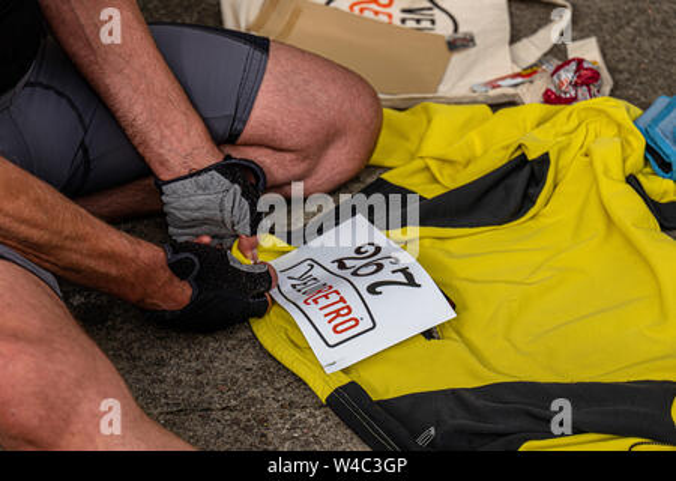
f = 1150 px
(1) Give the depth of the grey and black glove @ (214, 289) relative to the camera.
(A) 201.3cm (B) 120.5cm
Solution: (B)
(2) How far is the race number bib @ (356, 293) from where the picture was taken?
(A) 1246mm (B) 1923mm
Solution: (A)
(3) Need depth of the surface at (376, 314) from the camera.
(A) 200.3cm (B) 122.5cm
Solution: (B)
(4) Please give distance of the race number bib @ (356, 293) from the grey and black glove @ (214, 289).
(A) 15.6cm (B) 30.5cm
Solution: (A)
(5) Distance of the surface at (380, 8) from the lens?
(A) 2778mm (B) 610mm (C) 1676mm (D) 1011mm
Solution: (C)
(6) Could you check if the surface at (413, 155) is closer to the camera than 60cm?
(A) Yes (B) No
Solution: (B)
